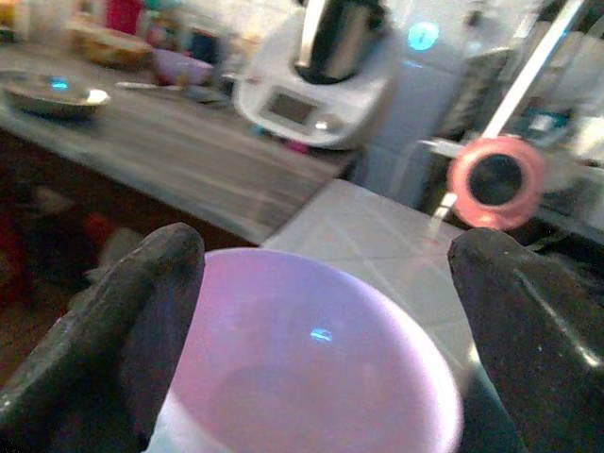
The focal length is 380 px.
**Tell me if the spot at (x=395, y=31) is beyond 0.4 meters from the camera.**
Yep

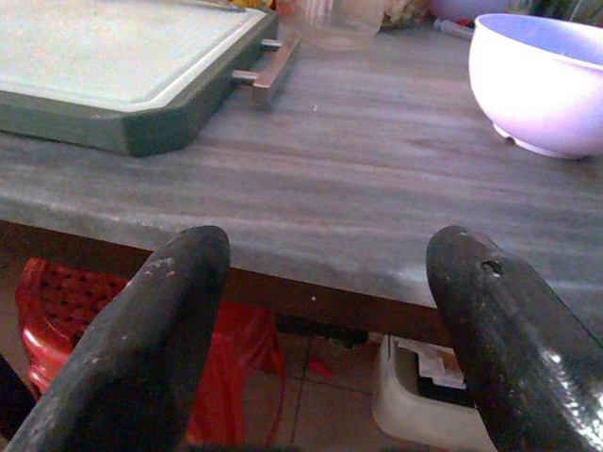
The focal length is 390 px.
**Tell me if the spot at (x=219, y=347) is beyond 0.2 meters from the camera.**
Yep

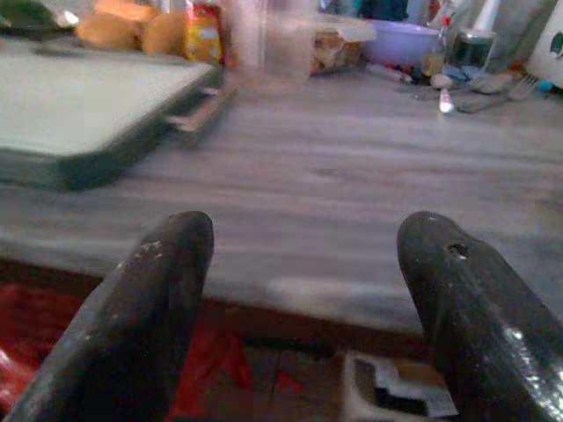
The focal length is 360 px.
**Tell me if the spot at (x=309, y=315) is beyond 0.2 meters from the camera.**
Nope

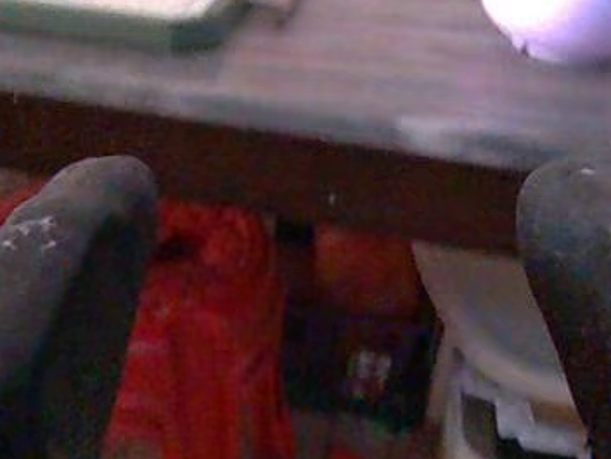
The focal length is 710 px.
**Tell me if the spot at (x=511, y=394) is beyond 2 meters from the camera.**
Nope

